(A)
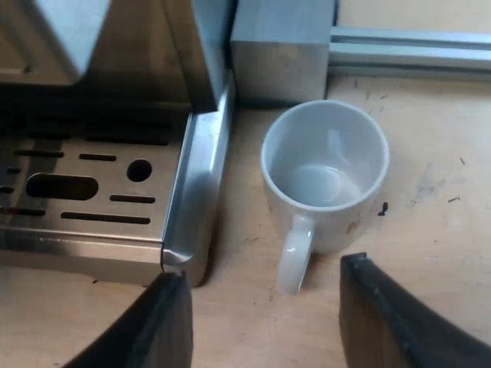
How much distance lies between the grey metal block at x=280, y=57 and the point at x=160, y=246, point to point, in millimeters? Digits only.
172

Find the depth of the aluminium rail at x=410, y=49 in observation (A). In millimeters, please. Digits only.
399

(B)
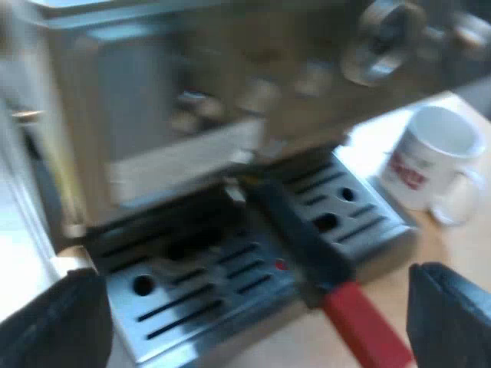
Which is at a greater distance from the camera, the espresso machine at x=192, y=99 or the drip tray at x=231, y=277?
drip tray

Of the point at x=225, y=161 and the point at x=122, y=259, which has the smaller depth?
point at x=225, y=161

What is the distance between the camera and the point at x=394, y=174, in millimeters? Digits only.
524

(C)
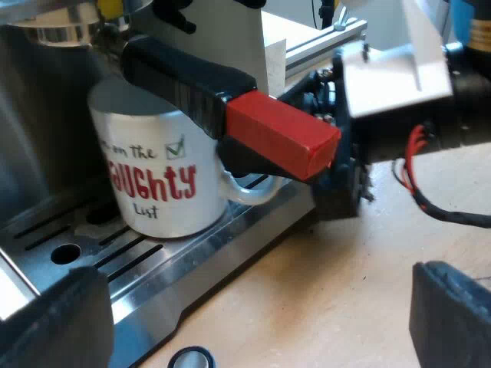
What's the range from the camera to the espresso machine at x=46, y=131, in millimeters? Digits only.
326

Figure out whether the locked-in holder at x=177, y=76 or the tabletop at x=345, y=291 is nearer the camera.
locked-in holder

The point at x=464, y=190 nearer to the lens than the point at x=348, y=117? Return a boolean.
false

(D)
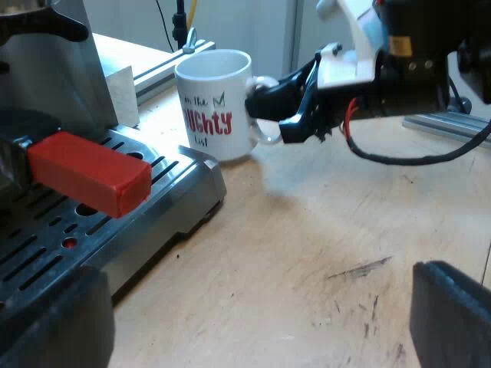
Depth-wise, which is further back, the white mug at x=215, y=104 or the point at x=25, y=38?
white mug at x=215, y=104

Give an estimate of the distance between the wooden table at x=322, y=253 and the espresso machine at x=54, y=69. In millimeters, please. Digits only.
278

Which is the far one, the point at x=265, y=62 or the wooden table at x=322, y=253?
point at x=265, y=62

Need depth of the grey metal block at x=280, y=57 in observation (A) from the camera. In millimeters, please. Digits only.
367

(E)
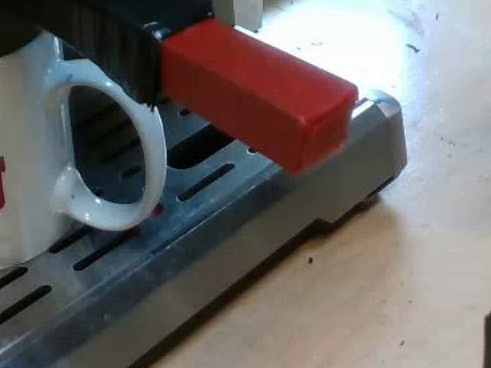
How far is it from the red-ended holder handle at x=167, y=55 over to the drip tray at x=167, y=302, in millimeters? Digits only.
165

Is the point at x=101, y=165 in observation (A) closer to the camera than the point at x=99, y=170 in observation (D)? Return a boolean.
false

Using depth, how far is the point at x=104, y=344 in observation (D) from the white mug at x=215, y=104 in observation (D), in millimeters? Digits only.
369

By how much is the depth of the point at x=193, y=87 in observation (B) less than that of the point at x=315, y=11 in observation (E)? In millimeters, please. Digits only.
463

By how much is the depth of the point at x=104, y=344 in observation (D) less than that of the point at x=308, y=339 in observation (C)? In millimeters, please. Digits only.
214

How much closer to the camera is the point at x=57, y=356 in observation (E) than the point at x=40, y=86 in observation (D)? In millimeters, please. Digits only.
84

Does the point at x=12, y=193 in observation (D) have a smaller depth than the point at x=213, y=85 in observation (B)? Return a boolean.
false

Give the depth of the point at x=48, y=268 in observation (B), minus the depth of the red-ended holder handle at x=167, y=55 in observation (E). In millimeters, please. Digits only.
175

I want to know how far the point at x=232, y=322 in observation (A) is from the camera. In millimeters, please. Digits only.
353

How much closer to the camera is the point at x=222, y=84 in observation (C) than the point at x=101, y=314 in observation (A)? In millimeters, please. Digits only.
166

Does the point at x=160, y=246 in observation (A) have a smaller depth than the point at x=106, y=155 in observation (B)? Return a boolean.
false

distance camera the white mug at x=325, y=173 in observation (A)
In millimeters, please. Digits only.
381

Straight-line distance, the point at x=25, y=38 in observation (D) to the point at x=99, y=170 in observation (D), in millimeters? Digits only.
237

